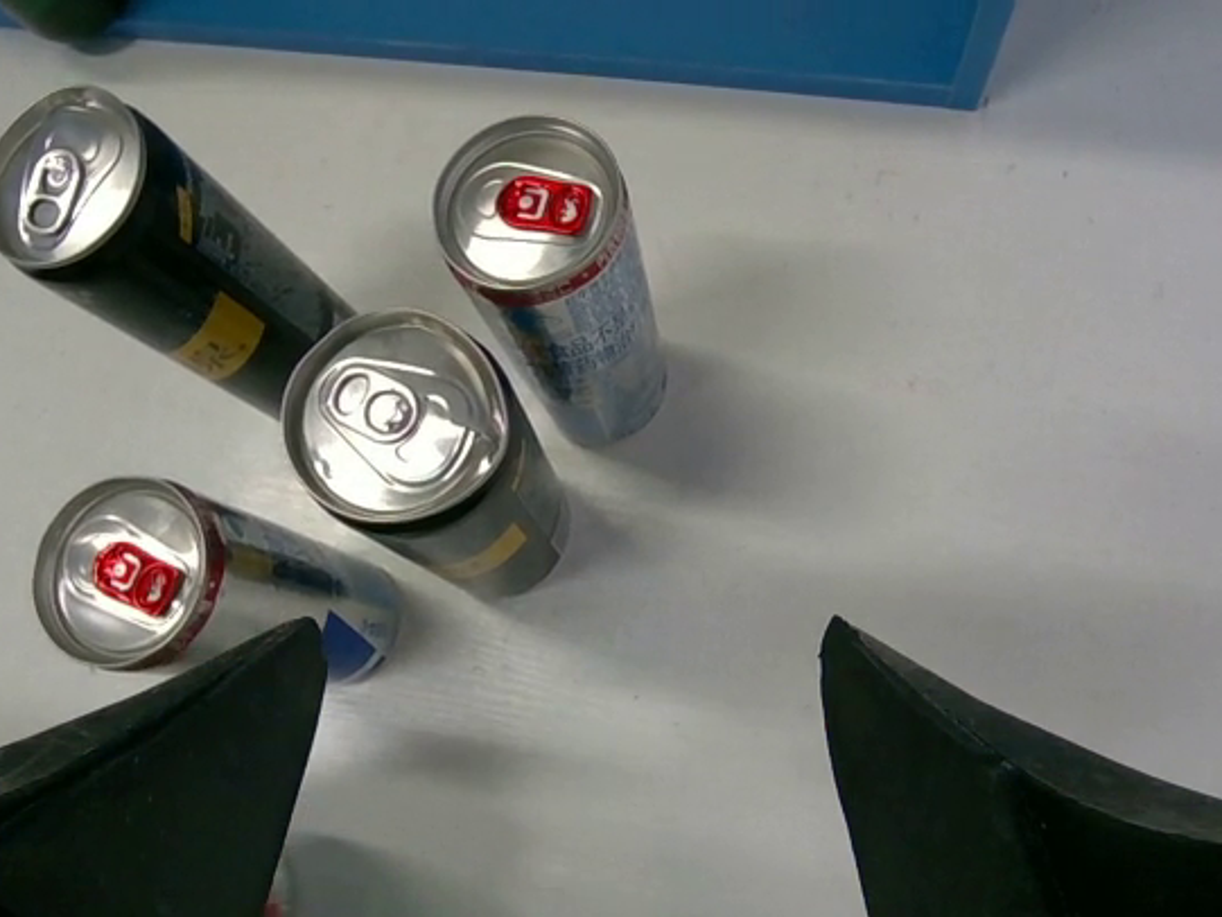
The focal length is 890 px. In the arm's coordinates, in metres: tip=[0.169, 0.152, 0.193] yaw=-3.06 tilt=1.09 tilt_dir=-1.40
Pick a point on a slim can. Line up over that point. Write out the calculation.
Slim can: at (95, 204)
Where the gripper would land: (683, 688)
Offset right in the image ≈ -0.142 m
Offset up in the image ≈ 0.125 m
Image right, in the arm's axes = (cos(yaw), sin(yaw)) = (cos(-3.06), sin(-3.06)) = (-0.997, -0.082)
Image up, in the arm's axes = (-sin(yaw), cos(yaw)) = (0.082, -0.997)
Move = offset right × image right + offset up × image up = -0.142 × (-0.997, -0.082) + 0.125 × (0.082, -0.997) = (0.152, -0.113) m
New position = tip + move = (0.169, 0.152) + (0.152, -0.113) = (0.321, 0.039) m
Distance to move = √(0.152² + (-0.113)²) = 0.189 m
Lined up already (within 0.02 m)? 0.189 ≥ 0.02, so no
